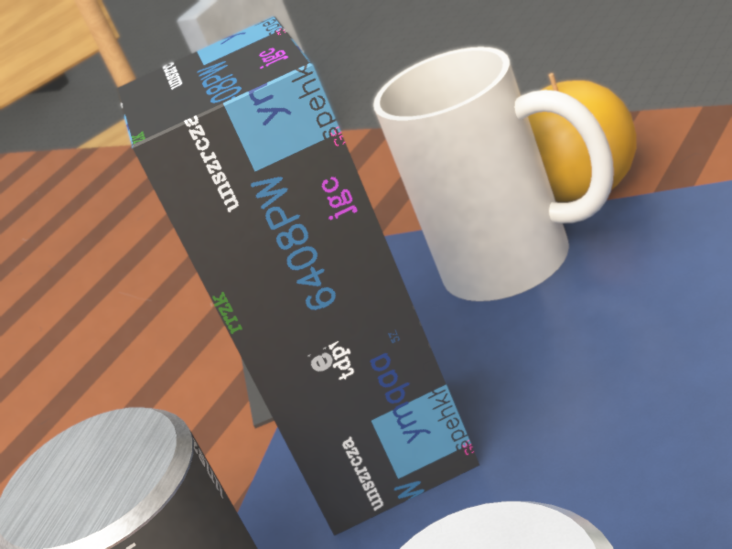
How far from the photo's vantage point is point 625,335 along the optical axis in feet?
1.805

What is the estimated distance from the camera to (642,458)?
1.585 feet

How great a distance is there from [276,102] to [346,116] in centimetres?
222.5

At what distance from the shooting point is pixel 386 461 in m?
0.499

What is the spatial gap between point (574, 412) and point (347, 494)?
103 millimetres

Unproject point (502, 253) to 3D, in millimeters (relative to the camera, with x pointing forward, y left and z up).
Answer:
(595, -66, 10)

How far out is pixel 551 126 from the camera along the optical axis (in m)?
0.620

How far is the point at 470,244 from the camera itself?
0.594 metres

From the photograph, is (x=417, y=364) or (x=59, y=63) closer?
(x=417, y=364)

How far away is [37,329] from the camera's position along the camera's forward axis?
2.498 feet

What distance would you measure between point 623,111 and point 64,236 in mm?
422

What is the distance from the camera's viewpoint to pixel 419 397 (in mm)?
490

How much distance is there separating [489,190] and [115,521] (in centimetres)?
26.3

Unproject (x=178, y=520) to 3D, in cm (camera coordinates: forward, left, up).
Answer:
(39.5, 6.0, -7.9)

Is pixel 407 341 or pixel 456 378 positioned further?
pixel 456 378

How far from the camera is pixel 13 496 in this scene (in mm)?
416

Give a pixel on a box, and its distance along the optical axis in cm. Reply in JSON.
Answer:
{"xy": [298, 269], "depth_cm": 45.1}

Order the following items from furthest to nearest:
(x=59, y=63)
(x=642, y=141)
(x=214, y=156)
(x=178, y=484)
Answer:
(x=59, y=63) → (x=642, y=141) → (x=214, y=156) → (x=178, y=484)
